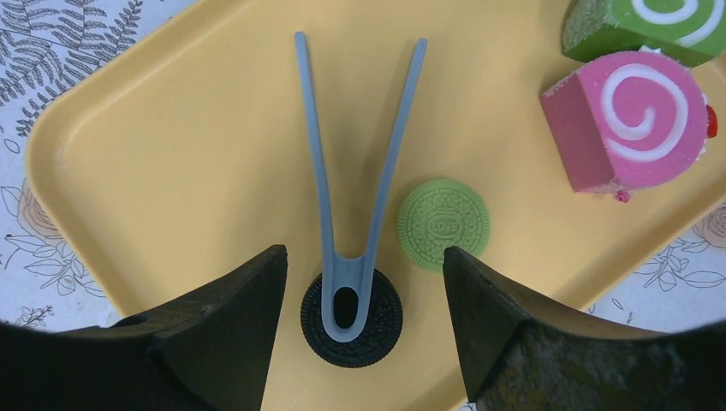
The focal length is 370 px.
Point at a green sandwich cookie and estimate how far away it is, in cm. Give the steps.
Location: (443, 224)
Opposite edges: (400, 240), (484, 205)
Size in the image = √((484 - 400)² + (240 - 205)²) = 91 px
Real size ≈ 4.3 cm
Depth = focal length × real size / size in the image = 370 × 4.3 / 91 = 17.5 cm
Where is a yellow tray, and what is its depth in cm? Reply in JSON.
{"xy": [171, 154], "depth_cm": 17.8}
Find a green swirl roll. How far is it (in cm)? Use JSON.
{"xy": [651, 26], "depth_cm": 15.1}
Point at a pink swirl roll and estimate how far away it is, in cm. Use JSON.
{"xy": [629, 128], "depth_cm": 14.8}
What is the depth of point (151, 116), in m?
0.18
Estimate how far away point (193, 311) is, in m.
0.08
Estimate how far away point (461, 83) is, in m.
0.18
